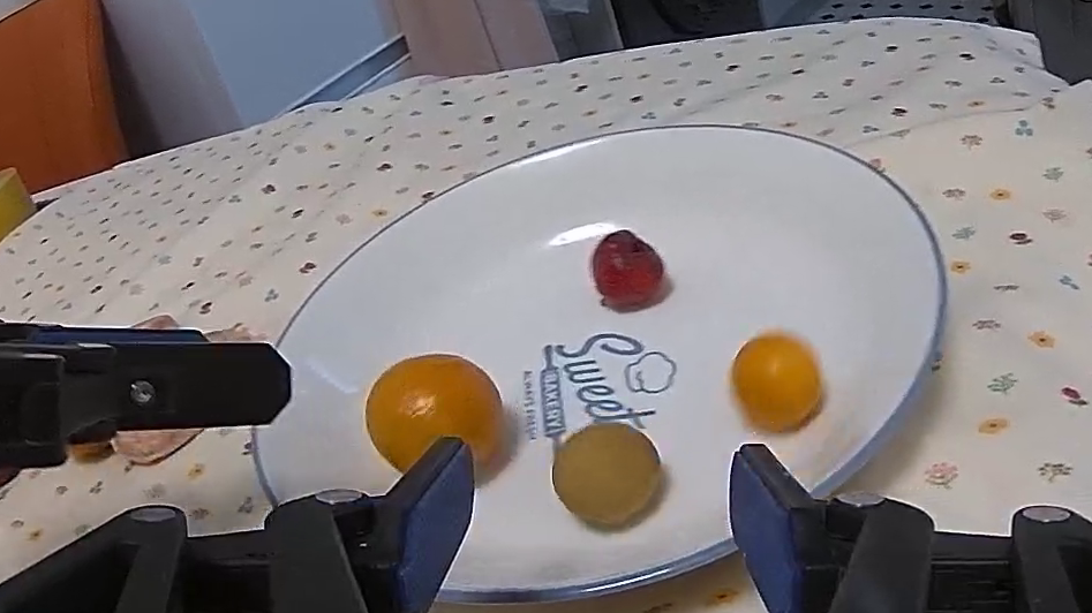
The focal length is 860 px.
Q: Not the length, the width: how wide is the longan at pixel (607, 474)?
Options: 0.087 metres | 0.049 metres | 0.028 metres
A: 0.028 metres
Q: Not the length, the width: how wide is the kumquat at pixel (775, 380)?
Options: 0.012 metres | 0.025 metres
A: 0.025 metres
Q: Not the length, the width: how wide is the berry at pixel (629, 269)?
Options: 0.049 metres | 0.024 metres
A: 0.024 metres
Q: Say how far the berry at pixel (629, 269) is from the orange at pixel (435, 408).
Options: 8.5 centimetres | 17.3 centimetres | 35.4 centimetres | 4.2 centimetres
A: 8.5 centimetres
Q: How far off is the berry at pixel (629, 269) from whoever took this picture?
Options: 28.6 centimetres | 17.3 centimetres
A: 28.6 centimetres
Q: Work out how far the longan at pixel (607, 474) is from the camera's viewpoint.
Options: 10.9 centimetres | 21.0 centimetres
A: 21.0 centimetres
